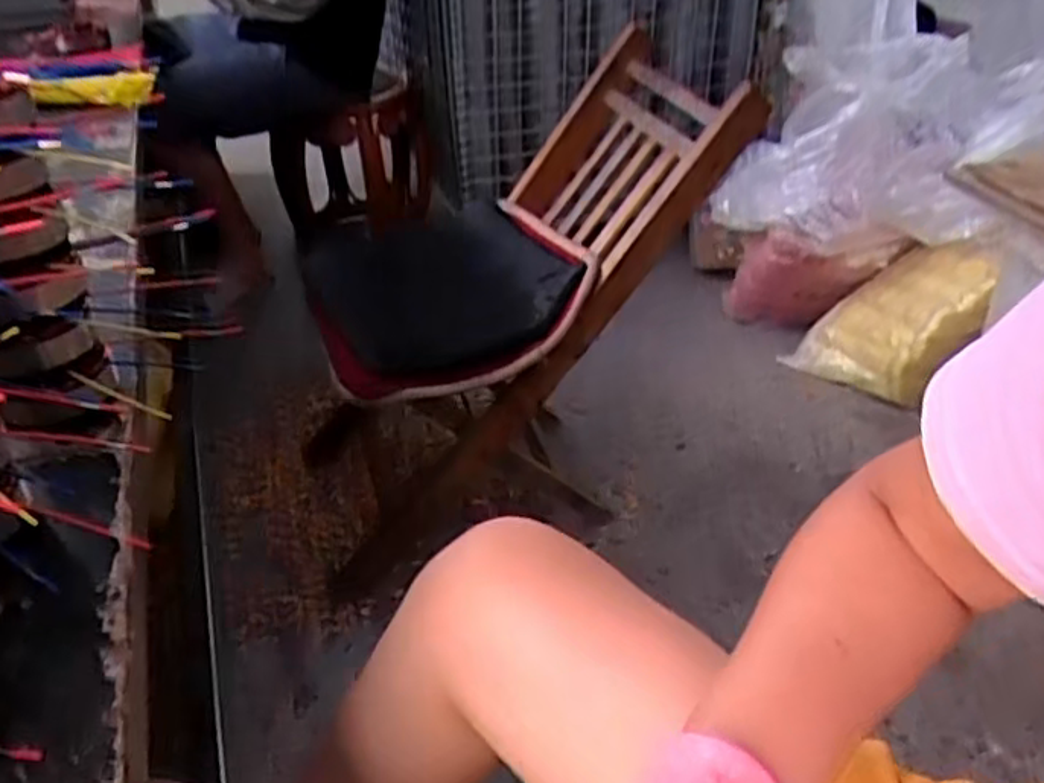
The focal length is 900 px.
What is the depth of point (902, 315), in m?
1.490
